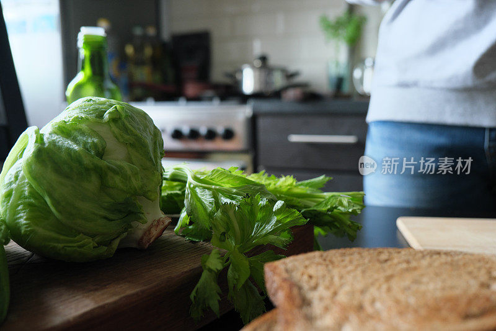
* **3D dist the gas stove at (202,125) to the stainless steel pot at (261,77):** 0.35 m.
* **the stainless steel pot max extent:** 0.27 m.
